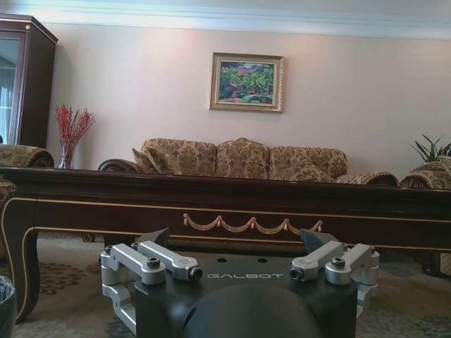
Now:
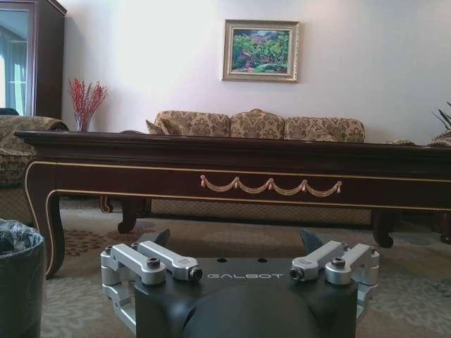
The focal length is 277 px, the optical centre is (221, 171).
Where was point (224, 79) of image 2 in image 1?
[211, 109]
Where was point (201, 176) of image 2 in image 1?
[184, 214]
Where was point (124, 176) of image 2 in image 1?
[106, 213]
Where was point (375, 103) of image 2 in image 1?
[356, 134]
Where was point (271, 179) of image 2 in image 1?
[254, 218]
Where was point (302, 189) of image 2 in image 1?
[284, 228]
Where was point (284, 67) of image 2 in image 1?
[269, 98]
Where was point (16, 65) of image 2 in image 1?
[3, 90]
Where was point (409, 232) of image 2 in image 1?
[392, 262]
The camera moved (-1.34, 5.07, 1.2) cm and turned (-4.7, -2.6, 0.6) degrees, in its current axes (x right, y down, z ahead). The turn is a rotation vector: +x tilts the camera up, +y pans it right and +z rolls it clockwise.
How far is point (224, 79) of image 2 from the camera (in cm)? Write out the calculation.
Match in image 1: (211, 109)
Lens distortion: small
With the camera's turn undone = (211, 109) rotated by (4.7, 2.6, -0.6) degrees = (223, 85)
Parallax in y = 85 - 79 = 6 px, too small to triangulate
Depth by eye ≈ 298.7 cm
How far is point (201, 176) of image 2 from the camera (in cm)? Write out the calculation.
Match in image 1: (184, 214)
Lens distortion: small
With the camera's turn undone = (184, 214) rotated by (4.7, 2.6, -0.6) degrees = (197, 191)
Parallax in y = 191 - 176 = 15 px
Pixels from centre = 191 - 171 = 20 px
Depth = (focal length · move down - pixels from centre · move ahead) / parallax = (277 · 5.07 - 20 · 1.2) / 15 = (1404.39 - 24) / 15 = 1380.39 / 15 = 92.0 cm
